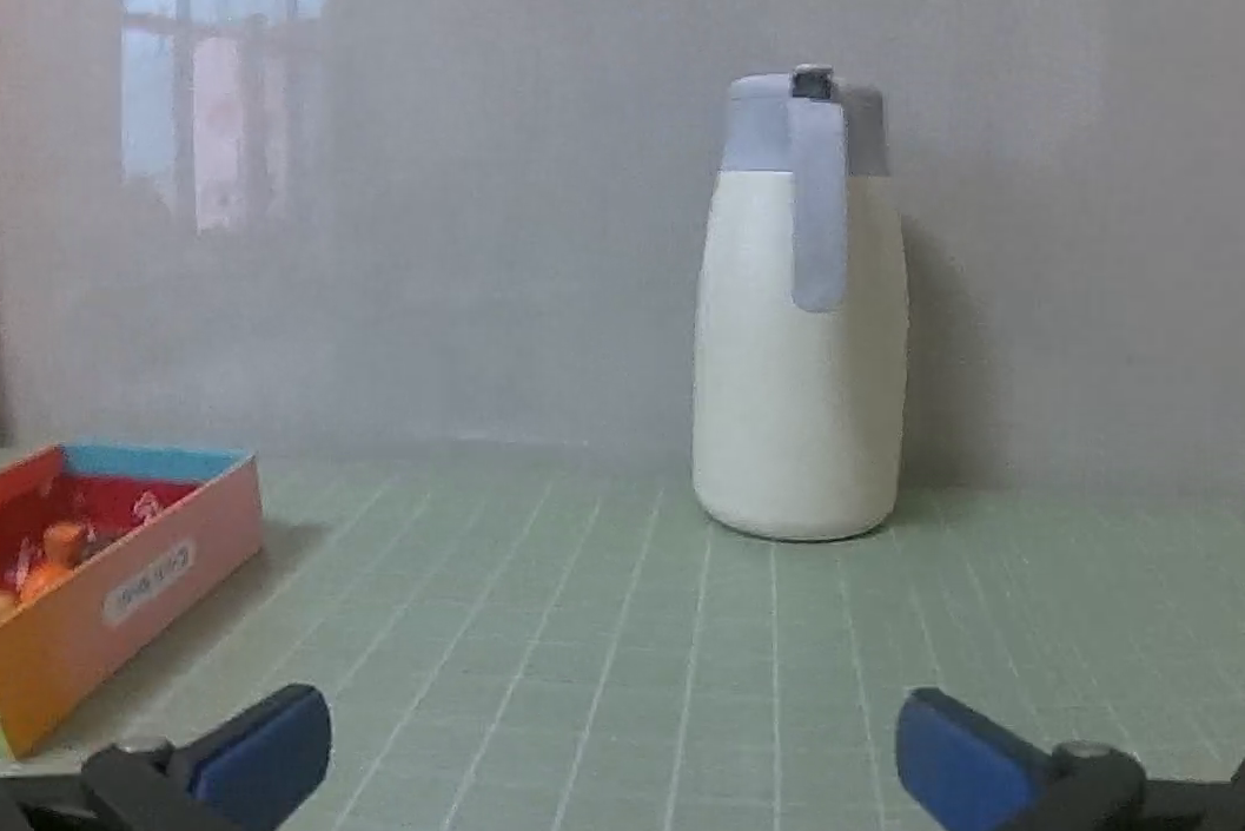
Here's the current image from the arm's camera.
Would you mind estimating how wide the white jug is in mm? No need to be exact. Just the number.
122

